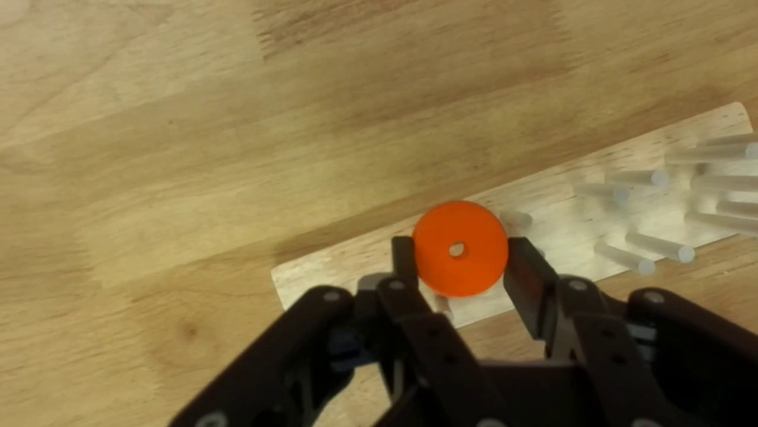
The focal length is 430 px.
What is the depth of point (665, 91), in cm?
19.5
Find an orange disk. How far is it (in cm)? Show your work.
Location: (473, 252)
Edges: (438, 204), (480, 293)
Span in the image = sqrt((480 - 438)^2 + (293 - 204)^2) = 98 px
Physical span ≈ 3.6 cm
Depth = focal length * physical span / span in the image = 430 * 3.6 / 98 = 15.8 cm
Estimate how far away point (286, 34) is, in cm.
19.7
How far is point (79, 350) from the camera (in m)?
0.21
